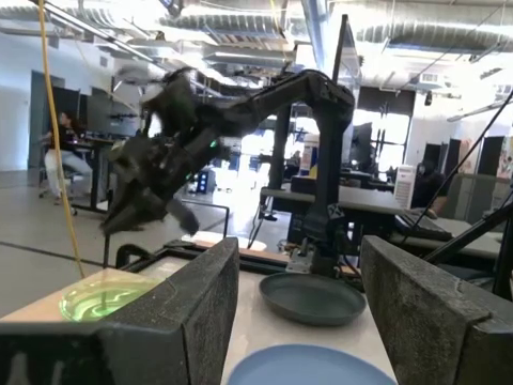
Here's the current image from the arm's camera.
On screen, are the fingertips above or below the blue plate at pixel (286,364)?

above

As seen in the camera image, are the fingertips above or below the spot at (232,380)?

above

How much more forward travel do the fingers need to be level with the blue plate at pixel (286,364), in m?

0.236

